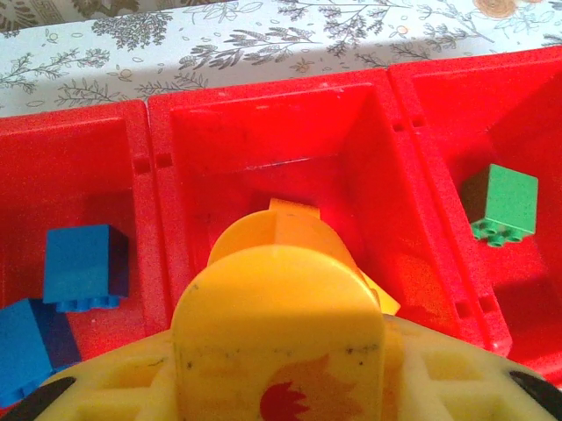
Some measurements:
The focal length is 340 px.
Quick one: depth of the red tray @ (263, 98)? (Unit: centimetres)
~16.3 centimeters
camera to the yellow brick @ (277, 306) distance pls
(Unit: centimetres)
~5.9 centimeters
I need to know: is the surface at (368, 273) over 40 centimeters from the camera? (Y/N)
N
